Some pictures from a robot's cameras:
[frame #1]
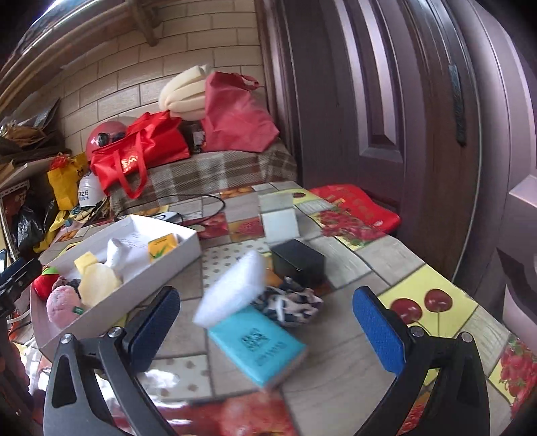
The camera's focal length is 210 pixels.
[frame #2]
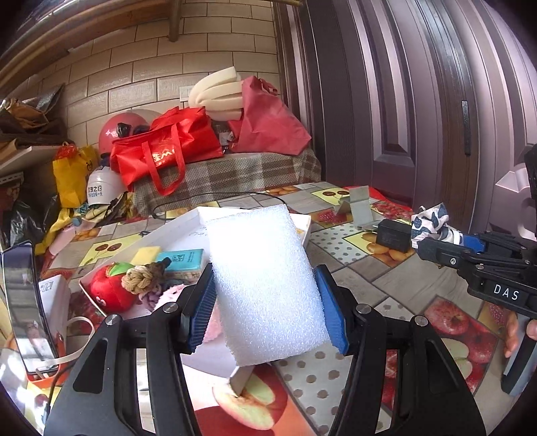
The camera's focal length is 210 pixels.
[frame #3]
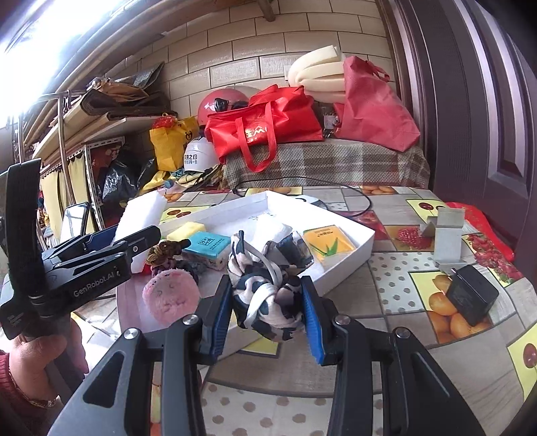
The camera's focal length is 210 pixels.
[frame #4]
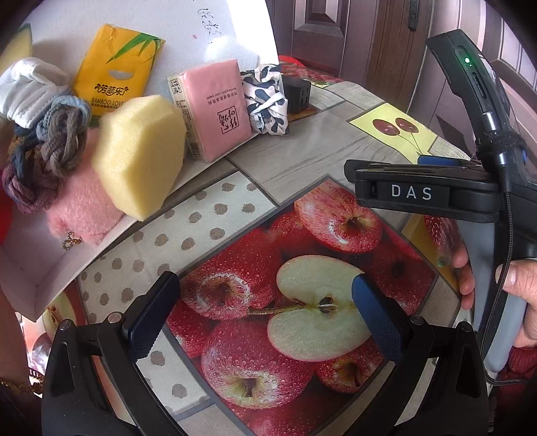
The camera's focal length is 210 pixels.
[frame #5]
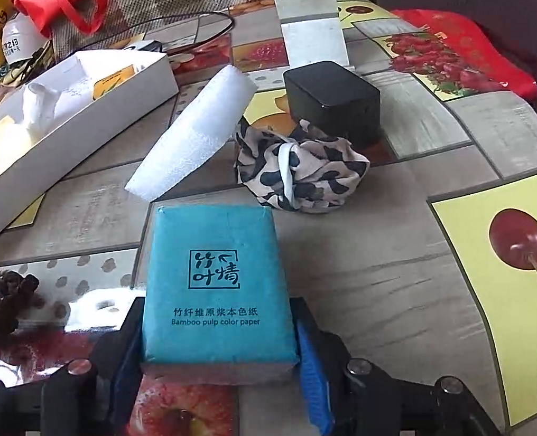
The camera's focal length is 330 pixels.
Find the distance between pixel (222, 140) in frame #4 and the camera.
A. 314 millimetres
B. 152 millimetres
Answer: B.
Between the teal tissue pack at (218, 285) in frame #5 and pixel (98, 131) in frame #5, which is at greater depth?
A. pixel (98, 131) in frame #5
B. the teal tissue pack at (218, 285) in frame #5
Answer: A.
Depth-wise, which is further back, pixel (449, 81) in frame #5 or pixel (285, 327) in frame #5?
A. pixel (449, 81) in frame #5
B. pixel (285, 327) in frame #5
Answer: A.
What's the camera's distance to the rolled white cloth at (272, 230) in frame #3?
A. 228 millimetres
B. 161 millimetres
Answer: A.
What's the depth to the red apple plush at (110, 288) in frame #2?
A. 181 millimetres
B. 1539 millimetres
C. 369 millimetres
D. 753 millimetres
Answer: A.
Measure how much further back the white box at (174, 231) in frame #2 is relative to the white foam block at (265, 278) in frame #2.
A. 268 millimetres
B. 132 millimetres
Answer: A.
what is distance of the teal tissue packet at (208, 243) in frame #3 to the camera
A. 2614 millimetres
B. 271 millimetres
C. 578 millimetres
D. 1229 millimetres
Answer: B.
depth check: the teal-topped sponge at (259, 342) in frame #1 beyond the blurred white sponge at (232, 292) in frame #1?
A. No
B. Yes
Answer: A.
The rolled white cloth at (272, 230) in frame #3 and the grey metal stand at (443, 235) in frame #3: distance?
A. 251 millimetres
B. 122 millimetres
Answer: A.
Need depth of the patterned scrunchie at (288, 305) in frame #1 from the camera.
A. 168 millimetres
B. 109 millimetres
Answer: A.
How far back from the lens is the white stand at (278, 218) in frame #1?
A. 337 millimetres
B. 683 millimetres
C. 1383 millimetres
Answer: A.
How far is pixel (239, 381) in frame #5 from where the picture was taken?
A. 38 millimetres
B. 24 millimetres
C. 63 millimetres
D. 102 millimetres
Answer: D.
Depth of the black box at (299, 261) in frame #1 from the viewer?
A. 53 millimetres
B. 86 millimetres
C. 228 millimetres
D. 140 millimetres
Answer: C.
